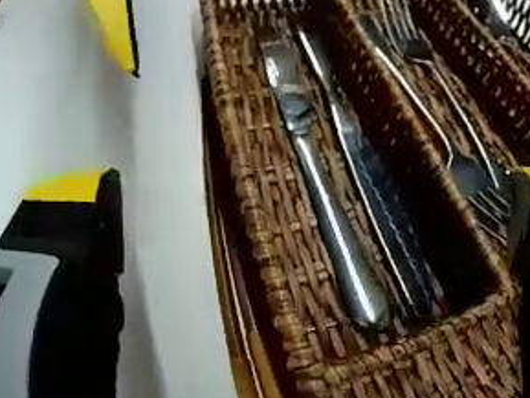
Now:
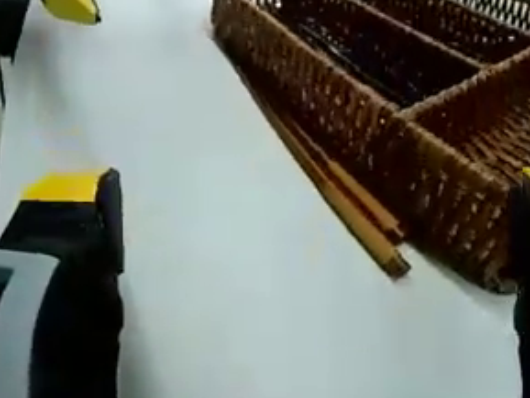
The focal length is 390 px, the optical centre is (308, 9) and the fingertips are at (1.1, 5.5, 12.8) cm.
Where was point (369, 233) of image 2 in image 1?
out of view
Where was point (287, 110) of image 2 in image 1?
[223, 202]
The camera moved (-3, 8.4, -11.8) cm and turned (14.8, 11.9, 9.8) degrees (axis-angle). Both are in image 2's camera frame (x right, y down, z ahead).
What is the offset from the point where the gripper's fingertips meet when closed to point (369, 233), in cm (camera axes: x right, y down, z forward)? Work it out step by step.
Same point in image 1: out of view, so can't triangulate
Estimated depth ≈ 15.2 cm
Right of the camera ≈ 2.7 cm
Down from the camera ≈ 10.1 cm
From the fingertips = (right, down, depth) - fingertips = (2.7, 10.1, 15.2) - (1.1, 5.5, 12.8) = (1.6, 4.6, 2.4) cm
Between the fingers? no
